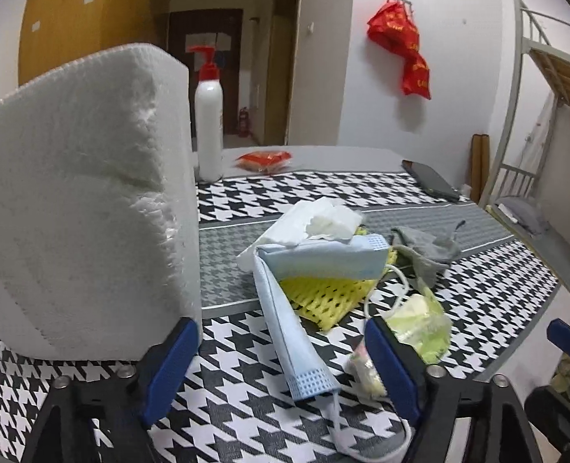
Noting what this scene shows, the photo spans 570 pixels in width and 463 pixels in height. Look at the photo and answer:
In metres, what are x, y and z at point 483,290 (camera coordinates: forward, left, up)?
(0.202, -0.211, -0.057)

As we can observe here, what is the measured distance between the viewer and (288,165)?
16.71 inches

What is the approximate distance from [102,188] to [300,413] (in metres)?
0.144

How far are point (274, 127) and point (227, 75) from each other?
1374 millimetres

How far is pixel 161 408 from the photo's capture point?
0.061 m

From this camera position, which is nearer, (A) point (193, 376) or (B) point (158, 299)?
(B) point (158, 299)

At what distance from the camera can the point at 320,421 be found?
0.111m

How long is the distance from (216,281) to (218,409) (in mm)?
105

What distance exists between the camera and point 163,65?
0.076m

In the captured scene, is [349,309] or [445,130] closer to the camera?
[349,309]

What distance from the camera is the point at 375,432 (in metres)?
0.103

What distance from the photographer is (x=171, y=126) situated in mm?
101

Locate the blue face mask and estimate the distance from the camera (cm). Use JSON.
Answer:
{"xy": [290, 333], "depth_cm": 11.6}

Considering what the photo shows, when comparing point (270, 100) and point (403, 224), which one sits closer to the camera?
point (403, 224)

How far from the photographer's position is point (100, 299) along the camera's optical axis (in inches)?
3.66

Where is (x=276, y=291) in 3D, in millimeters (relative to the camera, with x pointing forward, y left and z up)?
(131, 5, -32)

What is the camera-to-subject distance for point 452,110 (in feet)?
4.667

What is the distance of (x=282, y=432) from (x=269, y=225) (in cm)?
20.0
